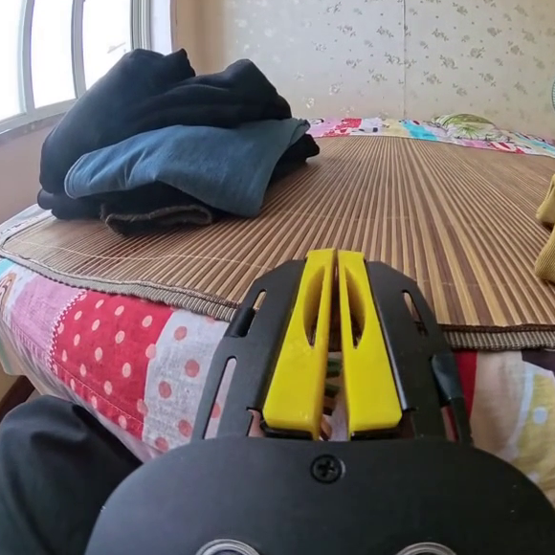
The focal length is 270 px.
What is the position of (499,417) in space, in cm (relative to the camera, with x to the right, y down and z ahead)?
(10.2, 7.2, 9.0)

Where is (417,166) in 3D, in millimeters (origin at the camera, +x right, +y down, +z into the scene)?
(274, -226, 460)

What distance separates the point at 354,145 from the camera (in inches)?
27.07

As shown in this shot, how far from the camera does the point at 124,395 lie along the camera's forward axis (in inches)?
6.23

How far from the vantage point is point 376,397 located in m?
0.065

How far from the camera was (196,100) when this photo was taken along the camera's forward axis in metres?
0.326

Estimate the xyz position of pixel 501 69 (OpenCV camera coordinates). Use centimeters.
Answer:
(129.8, -129.8, 93.5)

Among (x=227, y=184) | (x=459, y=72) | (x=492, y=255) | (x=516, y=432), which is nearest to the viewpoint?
(x=516, y=432)

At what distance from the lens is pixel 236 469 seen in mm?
51

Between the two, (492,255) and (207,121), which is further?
(207,121)

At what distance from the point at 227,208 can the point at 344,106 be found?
170.2 centimetres

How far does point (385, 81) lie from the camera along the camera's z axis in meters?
1.337

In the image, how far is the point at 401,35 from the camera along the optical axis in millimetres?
1118

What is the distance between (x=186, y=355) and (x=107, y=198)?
11.40 inches

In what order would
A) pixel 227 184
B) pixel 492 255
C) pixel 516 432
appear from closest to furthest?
pixel 516 432 < pixel 492 255 < pixel 227 184

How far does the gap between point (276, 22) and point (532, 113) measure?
6.097ft

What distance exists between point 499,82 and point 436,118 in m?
0.511

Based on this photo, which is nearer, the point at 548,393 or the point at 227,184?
the point at 548,393

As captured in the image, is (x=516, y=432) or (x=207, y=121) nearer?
(x=516, y=432)

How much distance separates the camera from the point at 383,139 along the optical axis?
767mm

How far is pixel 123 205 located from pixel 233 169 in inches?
6.23

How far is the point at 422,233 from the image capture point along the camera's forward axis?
224mm

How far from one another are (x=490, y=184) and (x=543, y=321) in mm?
360
